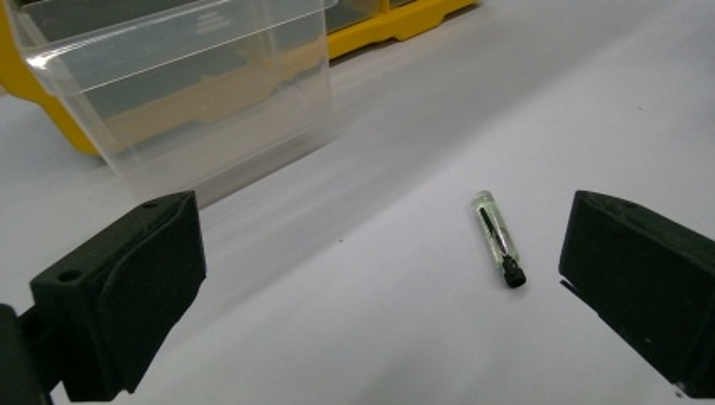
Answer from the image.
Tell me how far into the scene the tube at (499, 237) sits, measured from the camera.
About 6.9 inches from the camera.

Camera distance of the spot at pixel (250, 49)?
Somewhere near 6.2 inches.

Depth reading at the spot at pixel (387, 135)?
Roughly 9.4 inches.

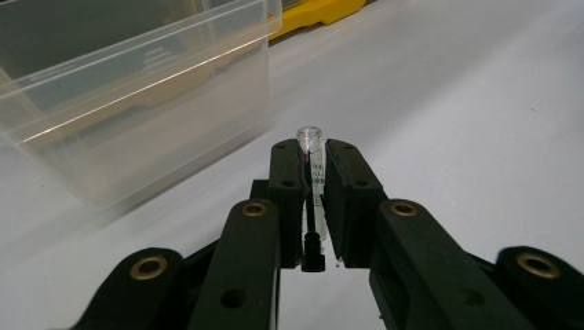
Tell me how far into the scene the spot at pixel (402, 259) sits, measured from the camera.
About 2.4 inches from the camera.

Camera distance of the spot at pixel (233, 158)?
Somewhere near 7.9 inches.

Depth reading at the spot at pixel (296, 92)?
Roughly 9.5 inches.

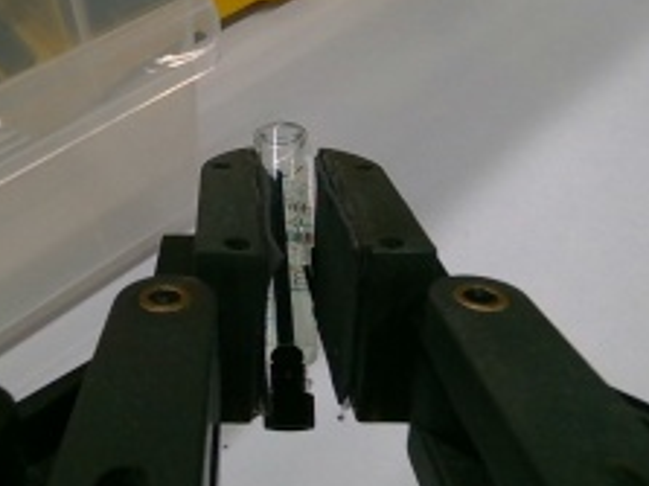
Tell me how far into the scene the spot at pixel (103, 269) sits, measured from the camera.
About 8.4 inches from the camera.

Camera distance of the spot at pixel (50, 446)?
Somewhere near 2.7 inches.

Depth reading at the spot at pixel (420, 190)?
Roughly 9.6 inches.

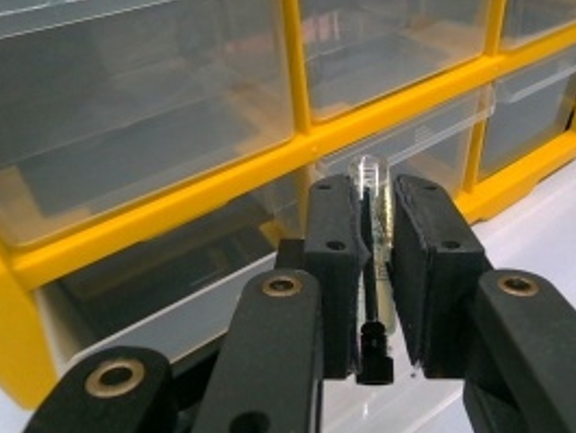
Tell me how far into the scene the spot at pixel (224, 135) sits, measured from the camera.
About 7.3 inches from the camera.

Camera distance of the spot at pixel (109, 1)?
Somewhere near 5.3 inches.

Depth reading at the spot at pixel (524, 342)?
Roughly 2.3 inches.

